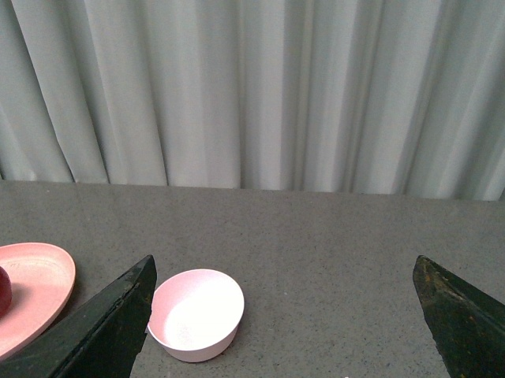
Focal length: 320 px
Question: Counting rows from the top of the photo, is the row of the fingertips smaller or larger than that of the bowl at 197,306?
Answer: smaller

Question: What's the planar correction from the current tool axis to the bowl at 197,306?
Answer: left: 0.087 m, then down: 0.291 m

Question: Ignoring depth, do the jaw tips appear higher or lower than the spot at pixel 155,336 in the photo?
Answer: higher

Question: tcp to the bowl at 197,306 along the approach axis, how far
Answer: 0.226 m

